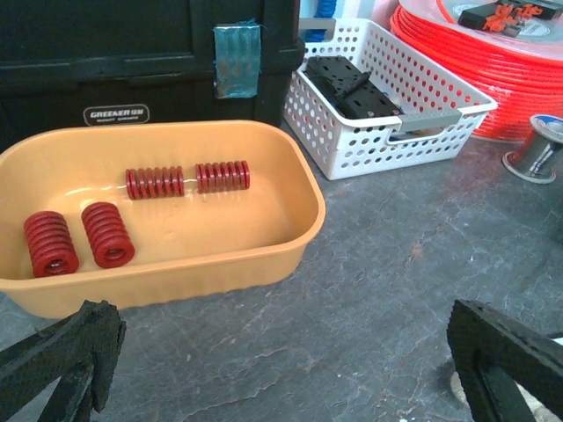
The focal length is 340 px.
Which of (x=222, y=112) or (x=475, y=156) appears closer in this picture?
(x=222, y=112)

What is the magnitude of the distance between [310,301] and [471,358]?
0.205 m

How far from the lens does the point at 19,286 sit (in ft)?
0.645

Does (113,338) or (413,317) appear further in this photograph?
(413,317)

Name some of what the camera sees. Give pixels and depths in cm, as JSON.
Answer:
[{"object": "orange tub", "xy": [176, 274], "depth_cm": 22.7}, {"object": "black toolbox", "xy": [97, 53], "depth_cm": 30.0}]

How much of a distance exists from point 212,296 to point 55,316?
0.110m

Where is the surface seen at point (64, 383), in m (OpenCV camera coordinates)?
(-0.053, 0.040, 0.081)

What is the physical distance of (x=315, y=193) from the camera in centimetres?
27.3

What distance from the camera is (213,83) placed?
36.0cm

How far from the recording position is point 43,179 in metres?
0.302

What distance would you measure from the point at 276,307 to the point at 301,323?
0.077 ft

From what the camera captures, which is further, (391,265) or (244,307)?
(391,265)

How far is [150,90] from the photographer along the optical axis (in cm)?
34.1

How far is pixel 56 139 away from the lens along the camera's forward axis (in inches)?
11.68

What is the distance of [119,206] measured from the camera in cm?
33.3

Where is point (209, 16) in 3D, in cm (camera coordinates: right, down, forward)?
(-7.2, -18.5, 31.6)

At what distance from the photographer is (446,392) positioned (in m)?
0.242

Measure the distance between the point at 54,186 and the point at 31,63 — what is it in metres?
0.105
